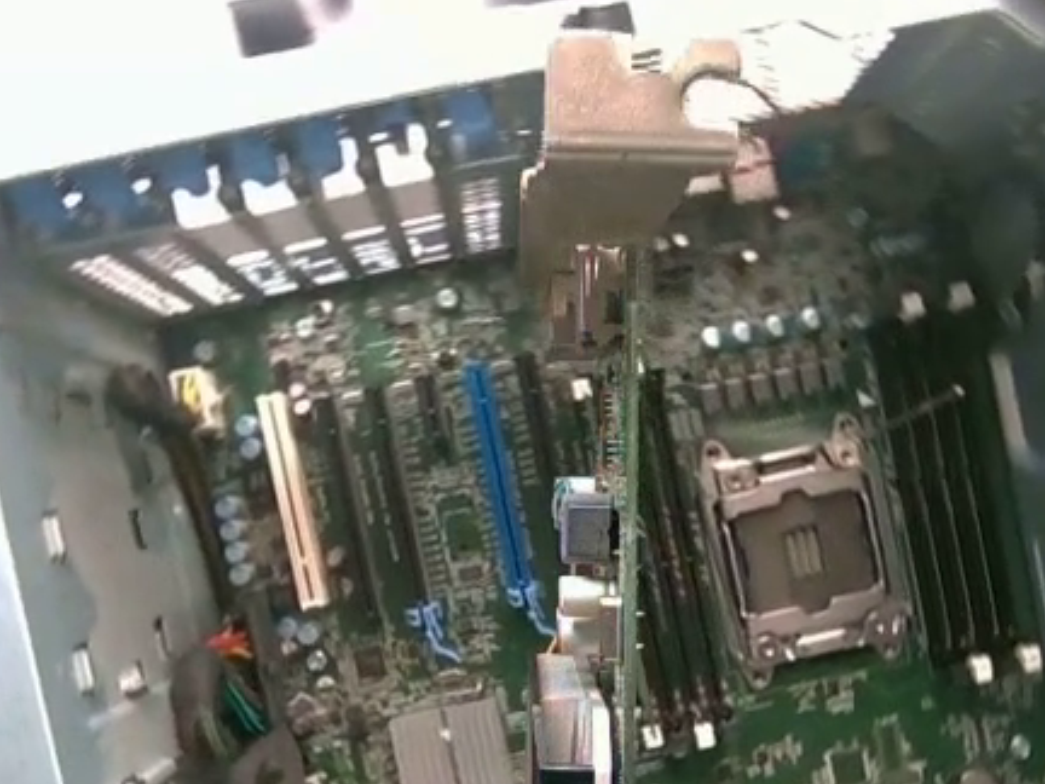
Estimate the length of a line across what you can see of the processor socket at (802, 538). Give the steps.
Physical size ~ 8.5 cm
Opposite edges: (786, 449), (823, 654)
Size in the image = sqrt((823 - 786)**2 + (654 - 449)**2) = 208 px
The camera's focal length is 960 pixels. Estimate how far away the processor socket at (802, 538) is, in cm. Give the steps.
Depth = focal length * physical size / size in the image = 960 * 8.5 / 208 = 39.2 cm
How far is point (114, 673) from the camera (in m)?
0.287
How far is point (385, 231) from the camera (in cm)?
32.7
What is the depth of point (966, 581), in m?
0.390
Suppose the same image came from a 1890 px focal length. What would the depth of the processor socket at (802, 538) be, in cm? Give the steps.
Depth = focal length * physical size / size in the image = 1890 * 8.5 / 208 = 77.2 cm
